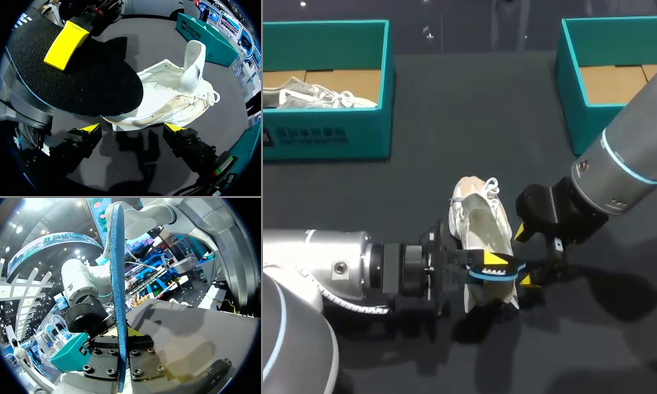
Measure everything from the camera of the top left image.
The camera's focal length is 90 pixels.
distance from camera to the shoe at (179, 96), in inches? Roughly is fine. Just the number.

4

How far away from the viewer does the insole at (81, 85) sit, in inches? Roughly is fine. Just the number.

2

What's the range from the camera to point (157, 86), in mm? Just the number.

164

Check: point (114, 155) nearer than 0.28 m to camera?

yes

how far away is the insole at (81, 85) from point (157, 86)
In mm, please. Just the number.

138

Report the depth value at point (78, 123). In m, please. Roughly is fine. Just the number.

0.20

